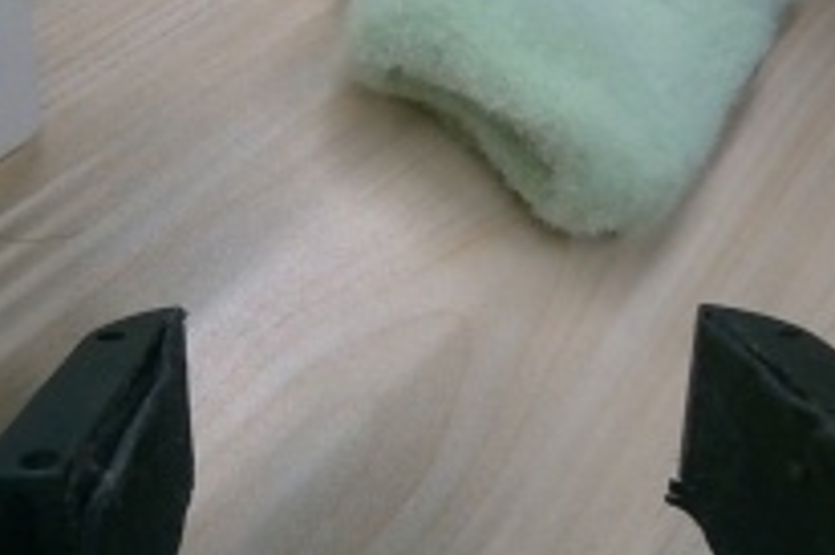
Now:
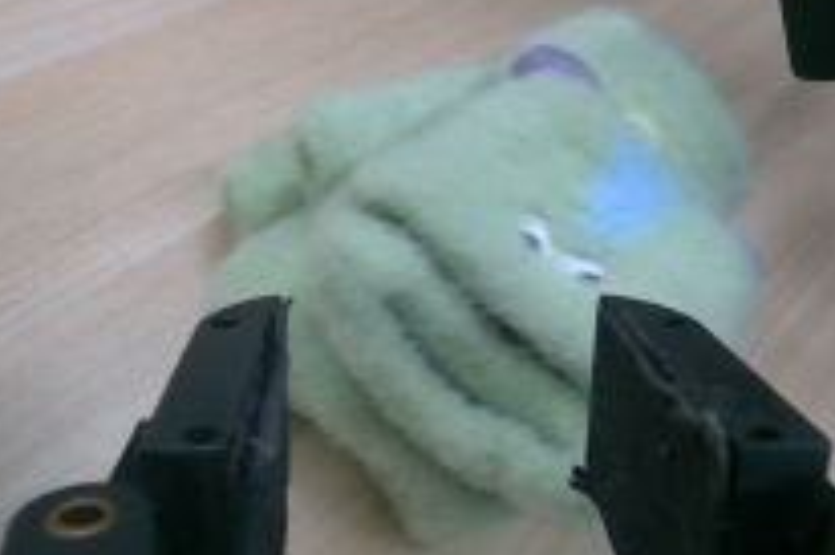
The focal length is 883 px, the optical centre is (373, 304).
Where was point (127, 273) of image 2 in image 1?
[220, 14]
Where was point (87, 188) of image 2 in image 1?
out of view
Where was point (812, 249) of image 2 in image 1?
out of view
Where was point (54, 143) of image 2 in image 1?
out of view
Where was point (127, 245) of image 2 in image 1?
out of view
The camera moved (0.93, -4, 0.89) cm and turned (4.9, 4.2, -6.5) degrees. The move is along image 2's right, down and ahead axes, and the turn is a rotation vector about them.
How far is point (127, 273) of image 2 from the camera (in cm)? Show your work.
In image 1: (220, 14)
Lens distortion: small
With the camera's turn undone = (220, 14) rotated by (-4.9, -4.2, 6.5) degrees = (187, 73)
Parallax in y = 73 − 273 = -200 px
Pixels from centre = 73 − 304 = -231 px
Depth = (focal length × move down − pixels from centre × move ahead) / parallax = (883 × (-4) − (-231) × 0.89) / (-200) = (-3532 − (-205.59)) / (-200) = -3326.41 / (-200) = 16.6 cm
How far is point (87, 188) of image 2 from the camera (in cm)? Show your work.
In image 1: out of view, so can't triangulate
Estimated depth ≈ 17.2 cm
